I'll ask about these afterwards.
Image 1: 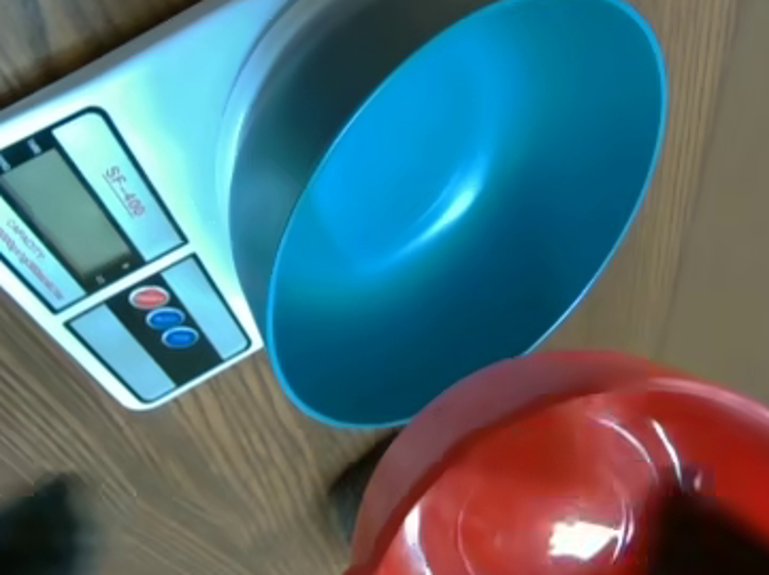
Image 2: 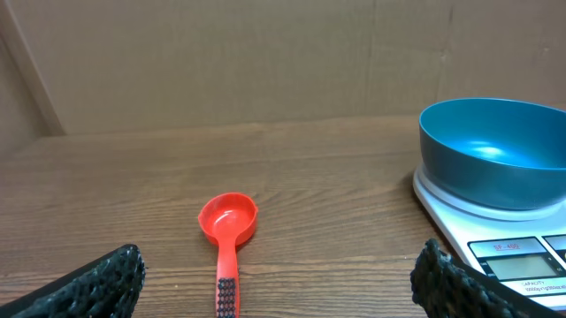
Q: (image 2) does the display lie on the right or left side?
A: right
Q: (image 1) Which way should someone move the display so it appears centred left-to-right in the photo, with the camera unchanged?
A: right
